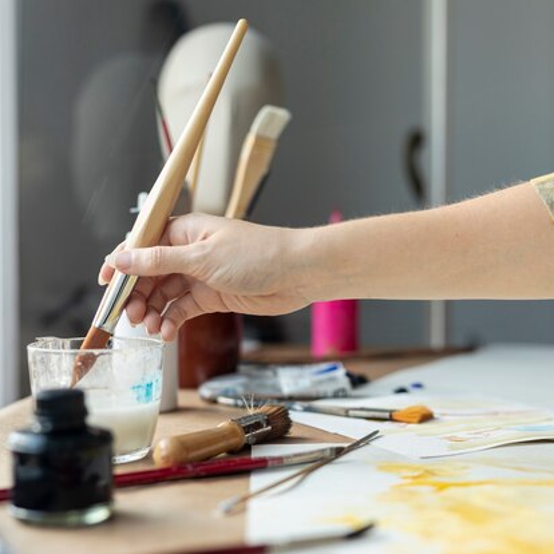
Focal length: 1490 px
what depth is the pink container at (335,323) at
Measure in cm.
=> Roughly 161.2 cm.
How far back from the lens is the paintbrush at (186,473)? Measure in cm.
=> Roughly 91.4 cm.
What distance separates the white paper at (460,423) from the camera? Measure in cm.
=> Roughly 111.1 cm.
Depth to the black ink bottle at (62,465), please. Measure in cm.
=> Roughly 80.2 cm.
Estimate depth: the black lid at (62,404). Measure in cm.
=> Roughly 80.5 cm.
